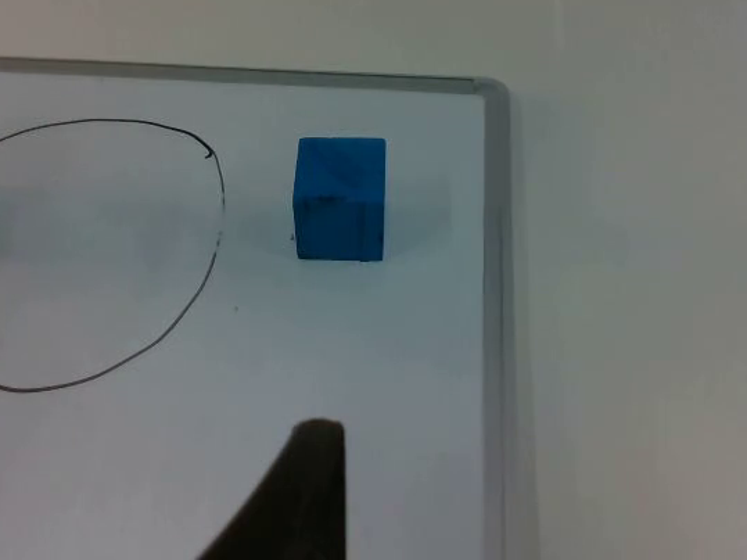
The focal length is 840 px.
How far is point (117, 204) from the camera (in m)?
0.506
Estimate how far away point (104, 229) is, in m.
0.492
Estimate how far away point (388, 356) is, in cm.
43.2
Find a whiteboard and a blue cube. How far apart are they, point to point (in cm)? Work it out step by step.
Whiteboard: at (92, 241), depth ≈ 48.6 cm
Blue cube: at (341, 171), depth ≈ 45.0 cm
Difference across the image ≈ 14.9 cm
Depth difference = 48.6 - 45.0 = 3.6 cm
Distance = sqrt(difference across the image^2 + depth difference^2) = sqrt(14.9^2 + 3.6^2) = 15.3 cm
